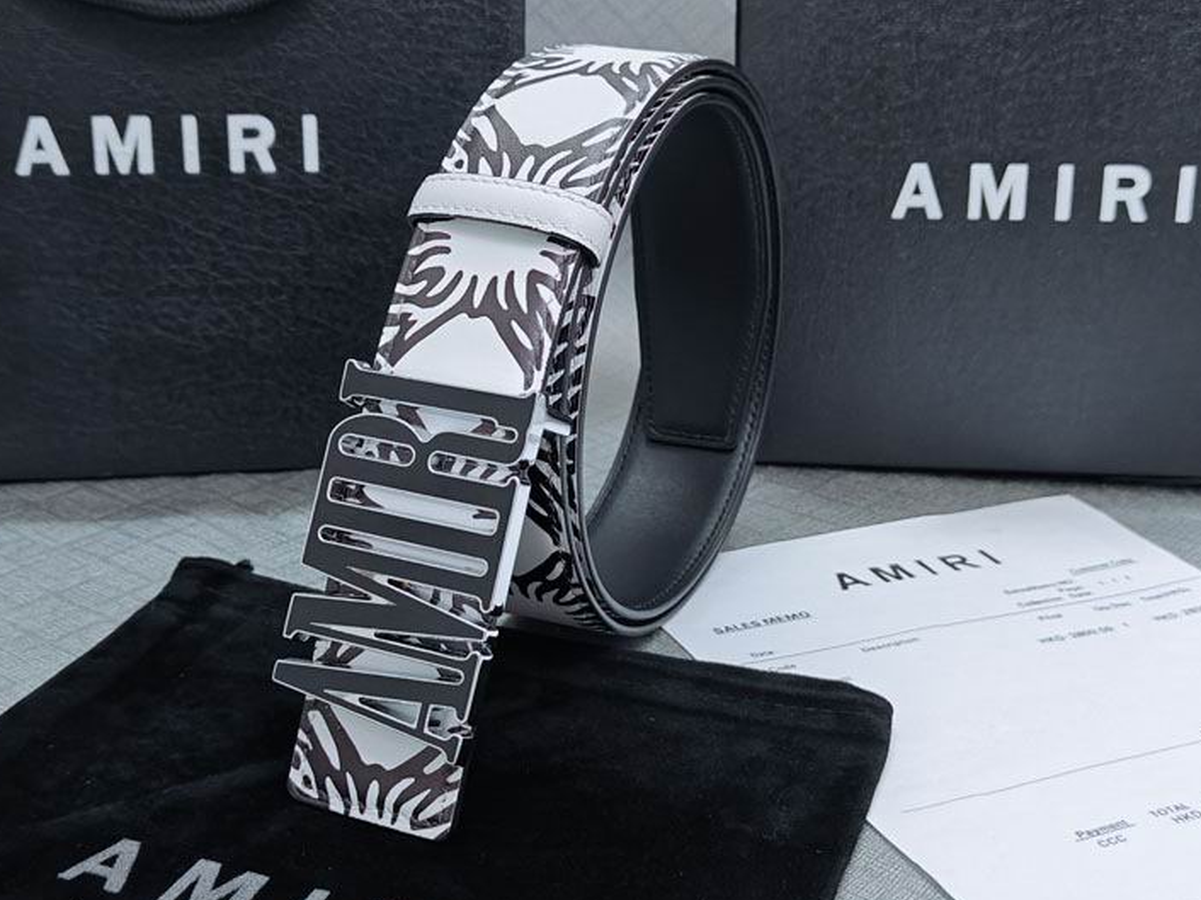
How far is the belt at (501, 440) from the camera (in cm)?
43.3
